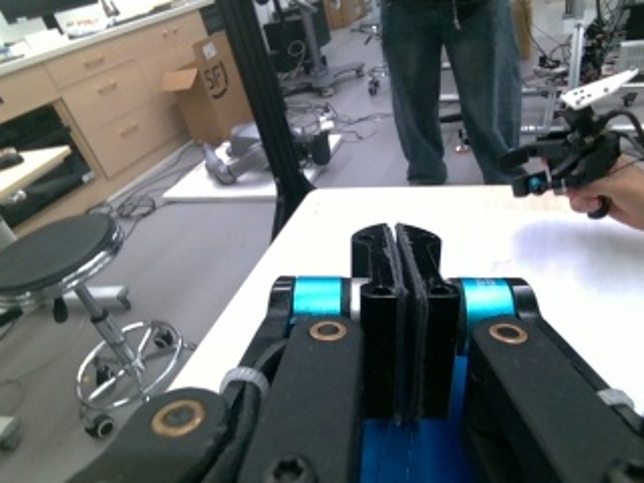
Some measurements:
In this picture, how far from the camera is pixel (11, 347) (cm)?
169 centimetres.

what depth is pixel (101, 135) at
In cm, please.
261 centimetres.

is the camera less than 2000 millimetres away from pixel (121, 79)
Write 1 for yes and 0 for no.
0

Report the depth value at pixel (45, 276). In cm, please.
98 centimetres.

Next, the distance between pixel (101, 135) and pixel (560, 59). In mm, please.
2971 millimetres.

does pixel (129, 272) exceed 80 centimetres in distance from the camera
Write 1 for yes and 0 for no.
1

